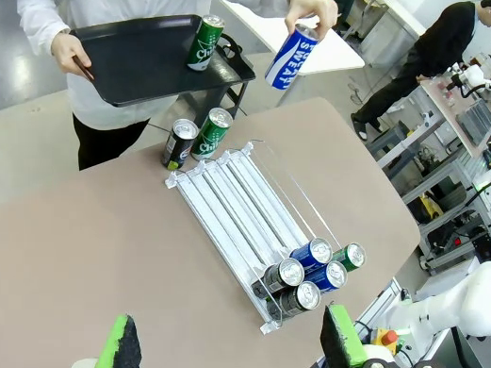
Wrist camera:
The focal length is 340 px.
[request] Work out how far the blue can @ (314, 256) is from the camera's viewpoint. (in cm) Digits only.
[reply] 59.9
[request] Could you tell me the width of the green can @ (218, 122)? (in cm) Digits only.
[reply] 5.0
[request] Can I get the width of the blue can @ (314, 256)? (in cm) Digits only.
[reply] 6.6
